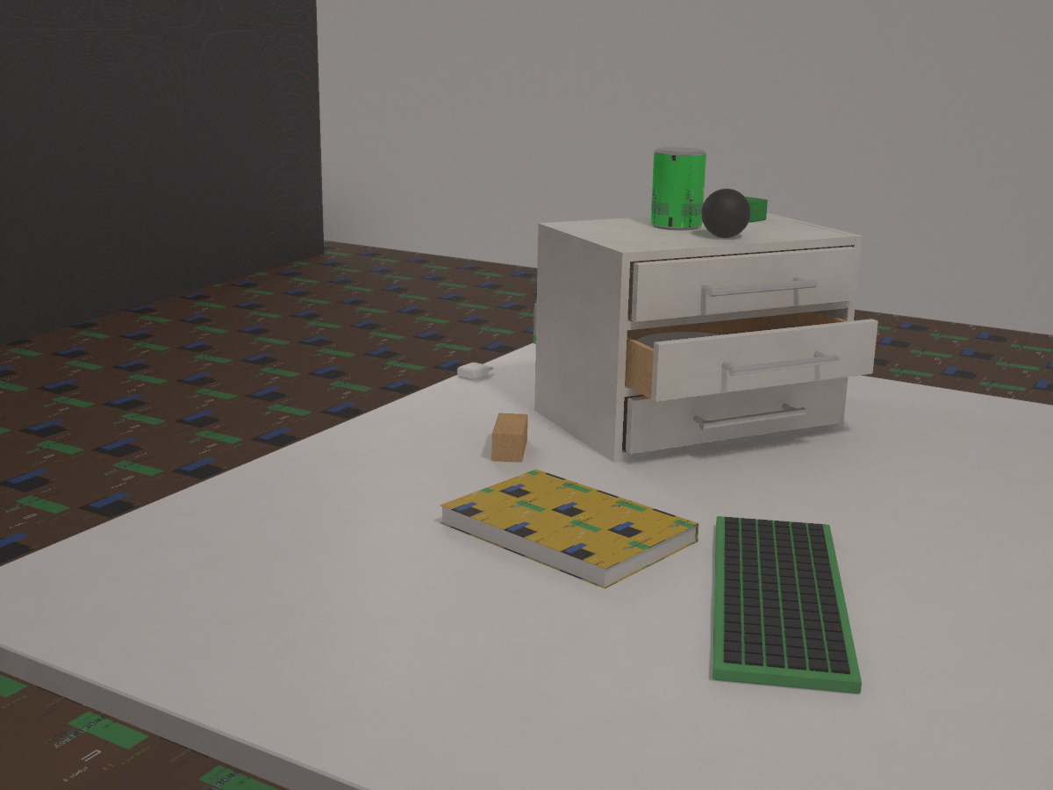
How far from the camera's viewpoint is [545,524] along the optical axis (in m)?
1.379

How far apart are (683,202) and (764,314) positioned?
0.197 meters

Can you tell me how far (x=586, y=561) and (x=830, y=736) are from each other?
1.135ft

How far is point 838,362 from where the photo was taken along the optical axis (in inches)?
65.82

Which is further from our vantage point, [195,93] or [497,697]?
[195,93]

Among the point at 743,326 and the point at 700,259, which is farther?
the point at 743,326

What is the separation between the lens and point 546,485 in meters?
1.493

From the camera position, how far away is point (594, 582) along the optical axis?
1288 millimetres

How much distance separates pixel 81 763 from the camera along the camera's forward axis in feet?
7.541

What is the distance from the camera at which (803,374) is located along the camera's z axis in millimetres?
1651

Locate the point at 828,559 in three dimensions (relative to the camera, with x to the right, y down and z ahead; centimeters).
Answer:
(32.5, 17.7, 131.6)

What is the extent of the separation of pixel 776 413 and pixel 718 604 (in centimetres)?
52.1

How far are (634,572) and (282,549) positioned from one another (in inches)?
15.33

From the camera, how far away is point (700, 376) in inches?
62.15

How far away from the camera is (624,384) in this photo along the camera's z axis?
161.6 centimetres

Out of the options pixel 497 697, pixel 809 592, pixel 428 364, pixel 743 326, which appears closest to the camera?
pixel 497 697

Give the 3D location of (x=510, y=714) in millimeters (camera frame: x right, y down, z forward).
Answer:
(-14, 272, 1043)
